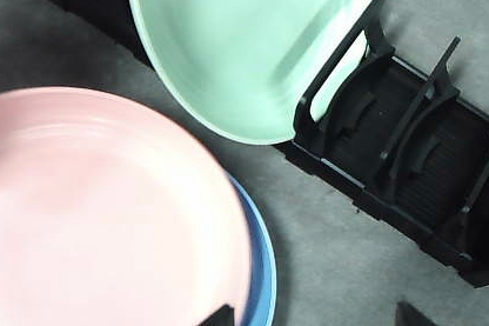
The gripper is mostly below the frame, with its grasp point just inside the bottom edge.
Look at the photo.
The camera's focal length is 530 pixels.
| the green plate at (247, 18) gripper-relative location | left by 43 mm, then up by 54 mm, then forward by 256 mm |
| the pink plate at (80, 254) ahead of fingertips along the gripper's pointing direction | 180 mm |
| tool tip to the dish rack at (457, 172) | 294 mm |
| fingertip distance (the blue plate at (256, 301)) | 219 mm |
